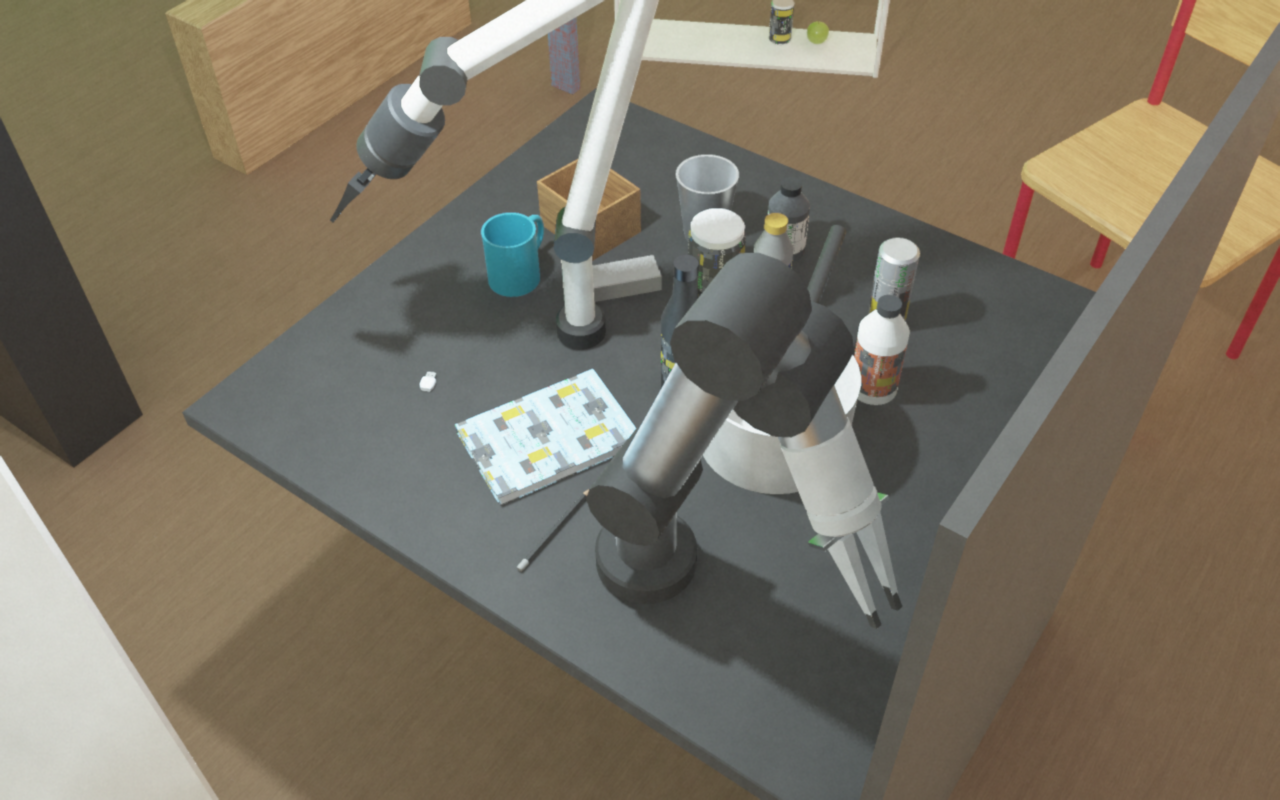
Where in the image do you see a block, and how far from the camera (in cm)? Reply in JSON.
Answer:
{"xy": [626, 278], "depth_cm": 174.1}

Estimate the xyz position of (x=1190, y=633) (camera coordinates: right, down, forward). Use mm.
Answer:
(1016, 431, 2246)

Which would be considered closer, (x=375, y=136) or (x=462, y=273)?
(x=375, y=136)

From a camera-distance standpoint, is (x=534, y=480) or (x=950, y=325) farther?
(x=950, y=325)

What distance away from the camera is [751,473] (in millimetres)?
1494

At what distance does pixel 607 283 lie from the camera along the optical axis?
173.5 cm

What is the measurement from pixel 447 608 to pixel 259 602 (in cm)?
36.0

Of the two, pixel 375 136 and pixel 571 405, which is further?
pixel 571 405

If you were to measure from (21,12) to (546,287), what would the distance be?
9.336ft

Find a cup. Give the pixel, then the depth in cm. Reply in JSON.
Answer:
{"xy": [705, 180], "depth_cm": 182.0}

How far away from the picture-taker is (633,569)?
1402mm

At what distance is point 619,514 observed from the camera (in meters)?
1.31

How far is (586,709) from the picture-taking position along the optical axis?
7.081 feet

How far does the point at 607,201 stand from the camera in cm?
187.5

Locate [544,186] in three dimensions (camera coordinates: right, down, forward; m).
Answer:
(-0.141, -0.316, 1.800)

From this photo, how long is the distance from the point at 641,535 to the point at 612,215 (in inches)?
24.69

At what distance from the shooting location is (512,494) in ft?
4.95

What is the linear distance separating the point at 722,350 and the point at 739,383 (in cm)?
3.7

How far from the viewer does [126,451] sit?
256.9 cm
